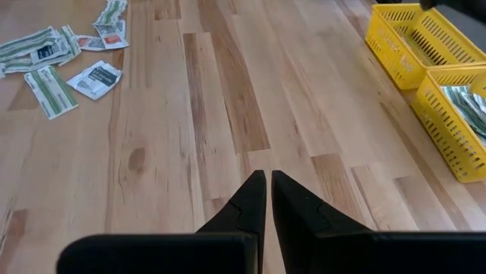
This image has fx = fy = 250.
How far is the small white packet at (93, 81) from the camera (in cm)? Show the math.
True span ~ 5.4 cm
Endpoints: (80, 91), (115, 67)
Apparent span = sqrt((115 - 80)**2 + (91 - 67)**2) = 42 px
Depth = focal length * true span / apparent span = 250 * 5.4 / 42 = 32.1 cm
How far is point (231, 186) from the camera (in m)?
0.27
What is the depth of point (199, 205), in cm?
25.1
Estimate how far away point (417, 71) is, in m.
0.33
